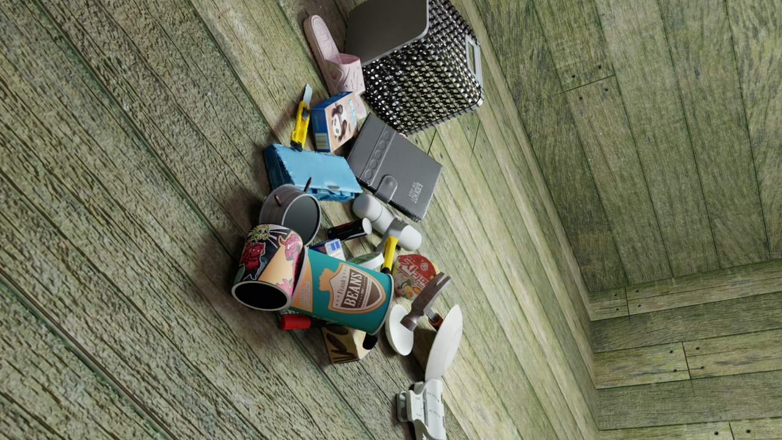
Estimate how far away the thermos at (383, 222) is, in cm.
121.4
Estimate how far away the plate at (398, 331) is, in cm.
115.9
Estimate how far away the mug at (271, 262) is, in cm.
82.0
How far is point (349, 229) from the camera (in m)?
1.015
